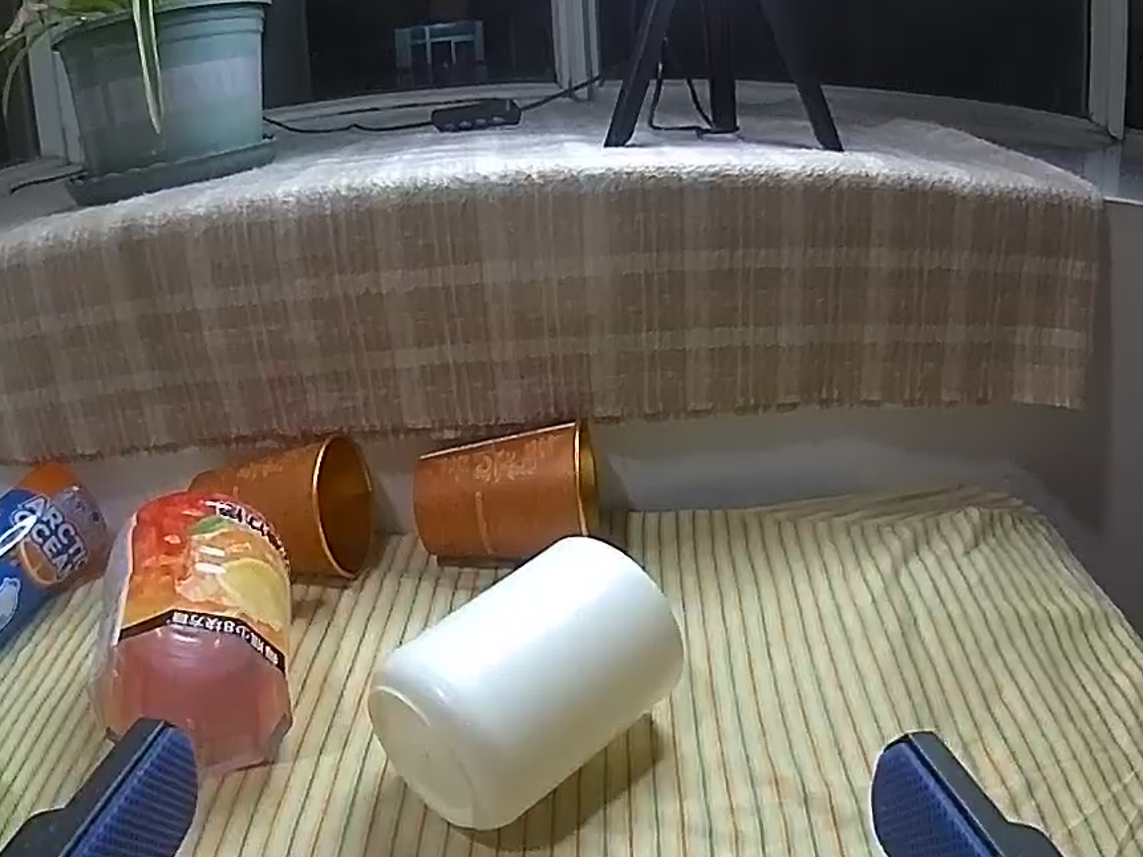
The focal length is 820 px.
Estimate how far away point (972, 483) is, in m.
0.443
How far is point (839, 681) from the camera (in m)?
0.318
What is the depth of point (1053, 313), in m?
0.382
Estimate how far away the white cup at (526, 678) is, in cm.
27.9
